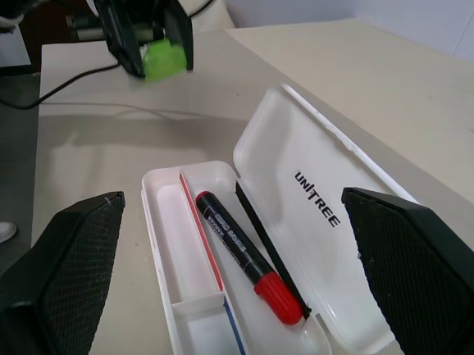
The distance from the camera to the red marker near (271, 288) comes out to 0.210 metres.
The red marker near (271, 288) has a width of 0.016 metres.
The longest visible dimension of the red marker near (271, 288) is 0.121 metres.
